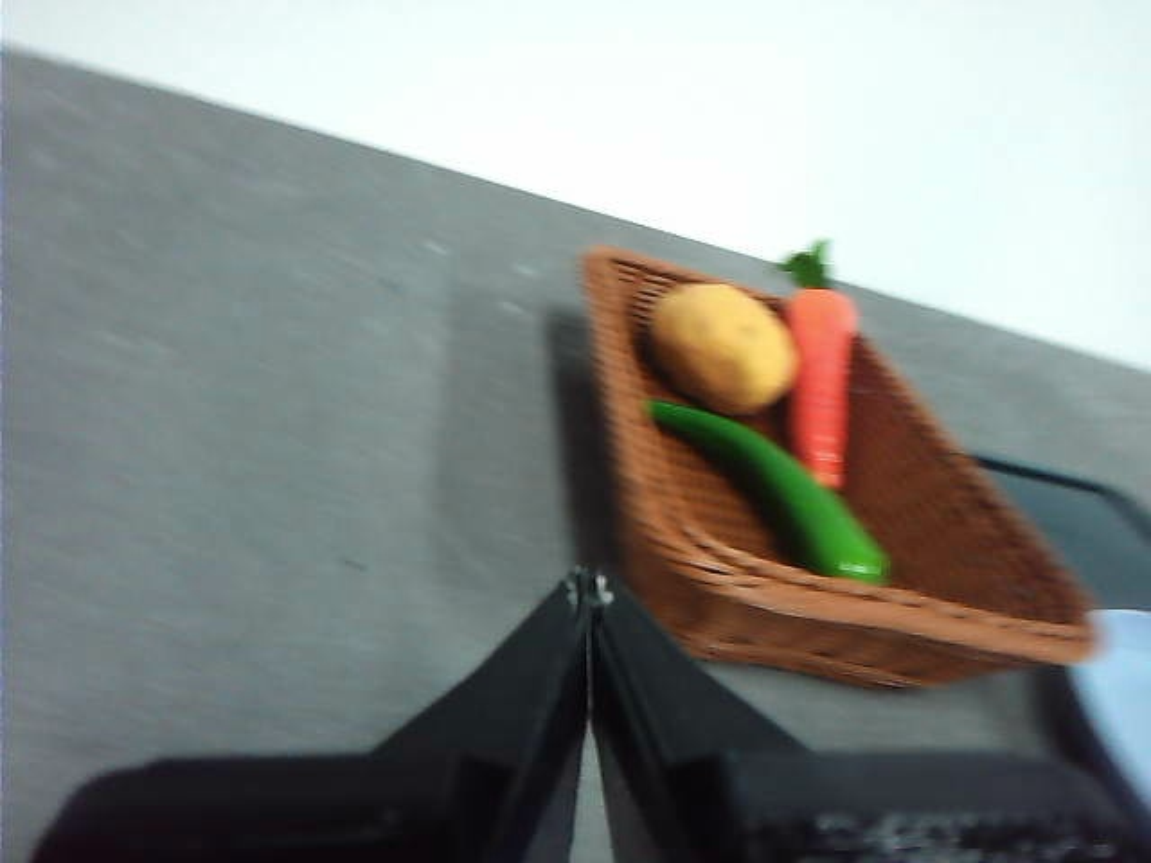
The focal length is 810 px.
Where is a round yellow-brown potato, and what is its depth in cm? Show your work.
Pixel: (722, 344)
Opposite edges: (654, 301), (786, 389)
Size in pixels = sqrt((786 - 654)**2 + (389 - 301)**2) = 159 px
Actual size ~ 8.7 cm
Depth = focal length * actual size / size in pixels = 810 * 8.7 / 159 = 44.3 cm
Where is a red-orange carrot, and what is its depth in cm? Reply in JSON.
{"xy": [824, 371], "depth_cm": 45.3}
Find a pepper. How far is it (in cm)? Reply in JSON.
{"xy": [772, 484], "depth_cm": 37.4}
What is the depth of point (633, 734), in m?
0.086
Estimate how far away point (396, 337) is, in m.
0.429
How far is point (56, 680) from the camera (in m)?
0.218
